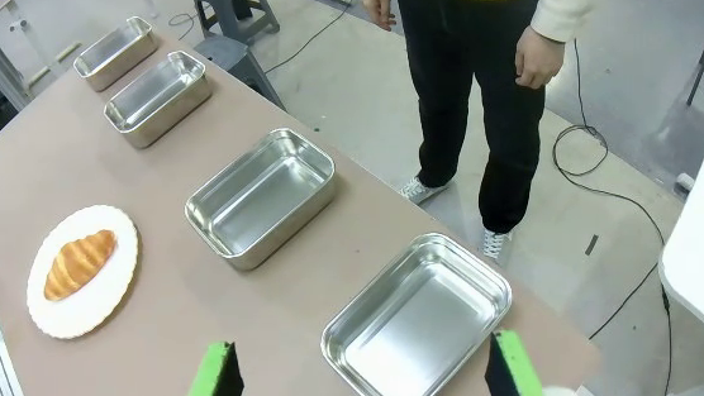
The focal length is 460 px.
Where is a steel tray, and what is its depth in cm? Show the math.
Location: (422, 318)
Edges: (353, 387), (479, 261)
Apparent size = sqrt((479 - 353)^2 + (387 - 261)^2) = 178 px
True size ≈ 19.1 cm
Distance from the camera = focal length * true size / apparent size = 460 * 19.1 / 178 = 49.4 cm
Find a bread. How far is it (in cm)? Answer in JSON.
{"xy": [81, 258], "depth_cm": 59.6}
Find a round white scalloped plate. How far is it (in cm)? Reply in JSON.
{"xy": [67, 318], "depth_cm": 57.3}
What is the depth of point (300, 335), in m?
0.516
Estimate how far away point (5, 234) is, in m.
0.706
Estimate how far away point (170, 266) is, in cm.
60.0
